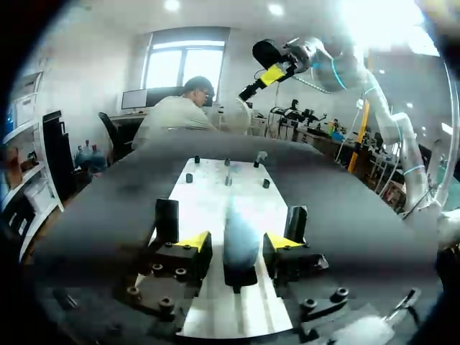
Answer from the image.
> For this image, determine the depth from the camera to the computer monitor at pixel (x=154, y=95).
About 75.3 inches.
